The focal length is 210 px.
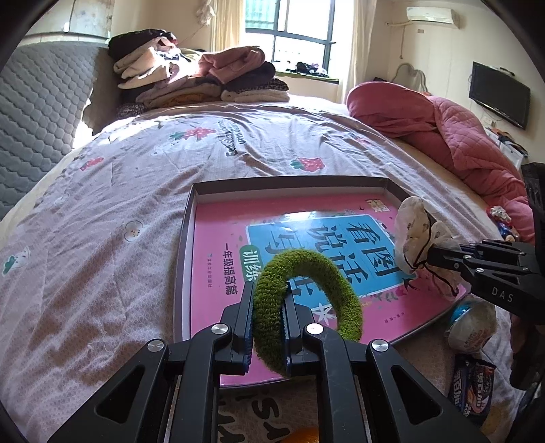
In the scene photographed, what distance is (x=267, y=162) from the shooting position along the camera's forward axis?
36.2cm

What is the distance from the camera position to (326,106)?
1.01 m

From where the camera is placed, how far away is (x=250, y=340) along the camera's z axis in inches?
3.14

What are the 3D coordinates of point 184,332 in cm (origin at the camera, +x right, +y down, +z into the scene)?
(-5.8, 6.7, 12.3)

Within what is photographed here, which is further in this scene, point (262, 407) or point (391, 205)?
point (391, 205)

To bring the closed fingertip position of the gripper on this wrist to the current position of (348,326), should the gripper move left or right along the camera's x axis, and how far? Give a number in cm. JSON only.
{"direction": "right", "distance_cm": 4.8}

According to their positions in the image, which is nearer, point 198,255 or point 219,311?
point 219,311

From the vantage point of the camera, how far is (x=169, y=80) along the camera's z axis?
2.626ft

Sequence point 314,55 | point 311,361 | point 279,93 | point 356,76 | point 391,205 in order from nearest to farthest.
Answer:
1. point 311,361
2. point 391,205
3. point 279,93
4. point 356,76
5. point 314,55

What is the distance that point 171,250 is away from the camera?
0.653 feet

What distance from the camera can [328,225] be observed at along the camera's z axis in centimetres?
24.1

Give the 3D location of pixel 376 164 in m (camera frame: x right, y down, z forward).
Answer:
(0.244, -0.159, 0.417)

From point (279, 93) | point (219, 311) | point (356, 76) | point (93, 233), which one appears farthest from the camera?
point (356, 76)

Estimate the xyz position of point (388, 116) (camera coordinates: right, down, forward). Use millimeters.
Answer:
(469, -463, 639)

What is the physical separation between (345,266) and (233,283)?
0.350 feet

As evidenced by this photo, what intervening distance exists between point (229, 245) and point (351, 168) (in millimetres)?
301

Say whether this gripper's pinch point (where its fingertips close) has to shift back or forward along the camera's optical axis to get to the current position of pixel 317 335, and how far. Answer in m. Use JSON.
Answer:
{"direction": "back", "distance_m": 0.056}

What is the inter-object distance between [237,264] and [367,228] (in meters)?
0.16

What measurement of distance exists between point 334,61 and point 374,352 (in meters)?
3.75

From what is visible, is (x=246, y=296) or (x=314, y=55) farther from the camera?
(x=314, y=55)

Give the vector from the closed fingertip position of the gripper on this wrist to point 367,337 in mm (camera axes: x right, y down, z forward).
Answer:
(77, 47, 8)

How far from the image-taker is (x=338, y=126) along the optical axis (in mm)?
562

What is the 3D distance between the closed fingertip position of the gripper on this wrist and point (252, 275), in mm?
56

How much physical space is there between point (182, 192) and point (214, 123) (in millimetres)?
354

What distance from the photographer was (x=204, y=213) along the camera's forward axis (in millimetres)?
244

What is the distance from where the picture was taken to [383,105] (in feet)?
2.07

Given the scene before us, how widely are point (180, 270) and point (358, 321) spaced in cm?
13.4
